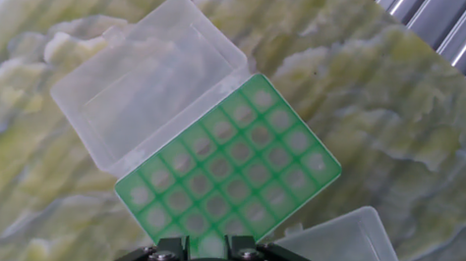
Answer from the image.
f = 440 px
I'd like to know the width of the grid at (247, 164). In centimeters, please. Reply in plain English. The width of the grid at (247, 164) is 8.4 cm.
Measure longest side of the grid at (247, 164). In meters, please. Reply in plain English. The longest side of the grid at (247, 164) is approximately 0.121 m.
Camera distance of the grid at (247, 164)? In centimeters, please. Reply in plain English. Relative to the camera, the grid at (247, 164) sits at a depth of 28.5 cm.
